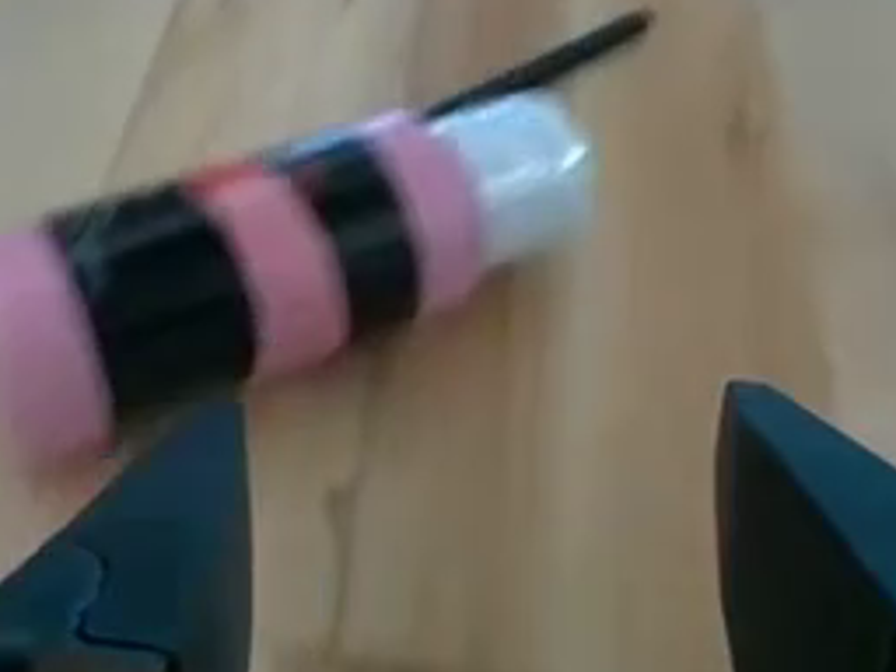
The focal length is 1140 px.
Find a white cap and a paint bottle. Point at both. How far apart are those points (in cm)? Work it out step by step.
White cap: pixel (512, 138), depth ≈ 18.8 cm
Paint bottle: pixel (194, 285), depth ≈ 16.1 cm
Difference in the image plane ≈ 5.4 cm
Depth difference = 18.8 - 16.1 = 2.7 cm
Total distance = sqrt(difference in the image plane^2 + depth difference^2) = sqrt(5.4^2 + 2.7^2) = 6.0 cm
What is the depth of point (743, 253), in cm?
21.0
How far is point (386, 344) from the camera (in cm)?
19.1
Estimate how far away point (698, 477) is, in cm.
17.7
